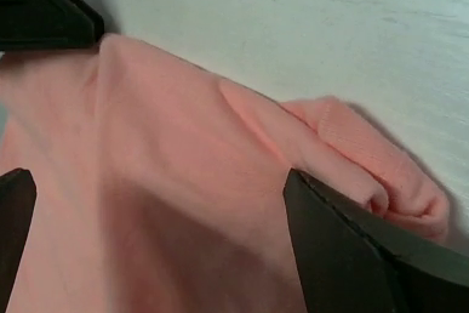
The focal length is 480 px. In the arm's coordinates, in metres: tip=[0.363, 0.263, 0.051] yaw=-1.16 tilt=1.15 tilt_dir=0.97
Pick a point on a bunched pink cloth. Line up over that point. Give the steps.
Bunched pink cloth: at (156, 231)
Where the gripper would land: (212, 178)
Offset right in the image ~ -0.025 m
Offset up in the image ~ -0.022 m
Image right, in the arm's axes = (cos(yaw), sin(yaw)) = (cos(-1.16), sin(-1.16)) = (0.399, -0.917)
Image up, in the arm's axes = (-sin(yaw), cos(yaw)) = (0.917, 0.399)
Move = offset right * image right + offset up * image up = -0.025 * (0.399, -0.917) + (-0.022) * (0.917, 0.399) = (-0.030, 0.014) m
Target = tip + move = (0.363, 0.263) + (-0.030, 0.014) = (0.333, 0.277) m
Distance to move = sqrt((-0.030)**2 + 0.014**2) = 0.033 m
Lined up before the move (within 0.02 m)? 0.033 >= 0.02, so no
